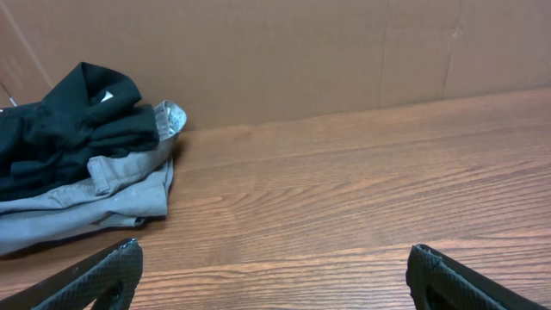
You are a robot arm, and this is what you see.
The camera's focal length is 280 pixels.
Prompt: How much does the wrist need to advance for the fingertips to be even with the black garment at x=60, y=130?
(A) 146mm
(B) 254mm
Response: (B)

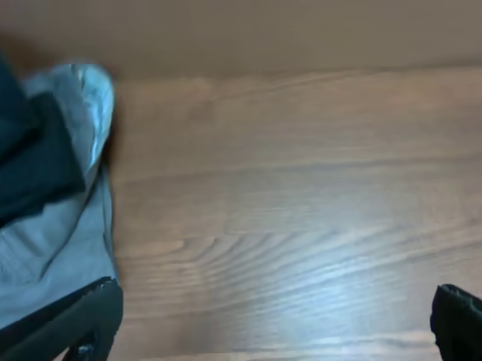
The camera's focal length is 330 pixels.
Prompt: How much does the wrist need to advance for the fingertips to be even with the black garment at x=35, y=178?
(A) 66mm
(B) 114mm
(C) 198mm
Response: (C)

